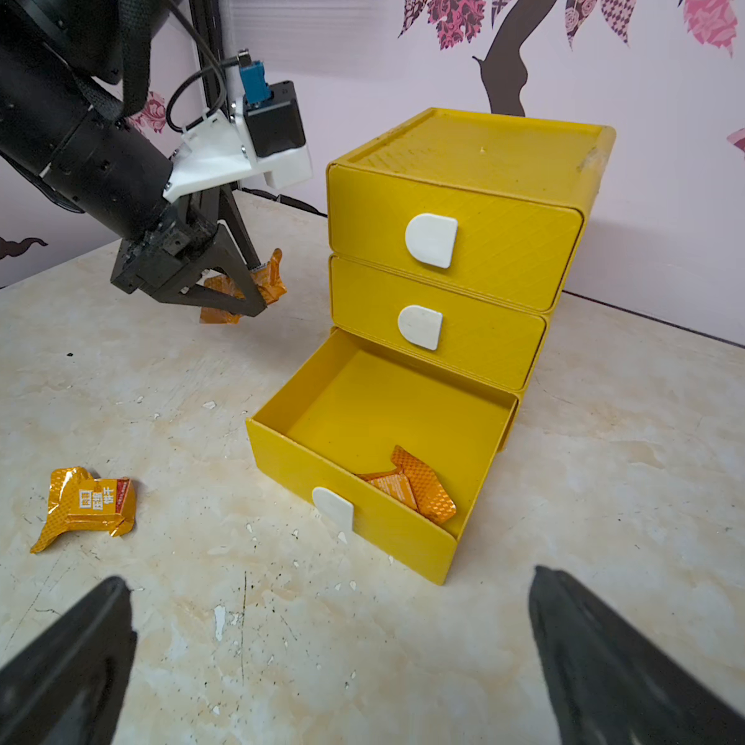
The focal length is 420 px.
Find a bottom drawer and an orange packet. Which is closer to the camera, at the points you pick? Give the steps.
Bottom drawer: at (367, 399), depth ≈ 45.3 cm
Orange packet: at (90, 503), depth ≈ 34.6 cm
Compare the depths: 34.6 < 45.3
Closer: orange packet
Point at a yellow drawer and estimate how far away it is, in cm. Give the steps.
Position in the image: (504, 177)
Edge pixels: (344, 156), (584, 222)
Size in pixels = √((584 − 344)² + (222 − 156)²) = 249 px
Physical size ≈ 18.4 cm
Depth = focal length × physical size ÷ size in pixels = 420 × 18.4 ÷ 249 = 31.0 cm
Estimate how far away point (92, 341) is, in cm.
53.6
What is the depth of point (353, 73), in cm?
70.2
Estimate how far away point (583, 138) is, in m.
0.376
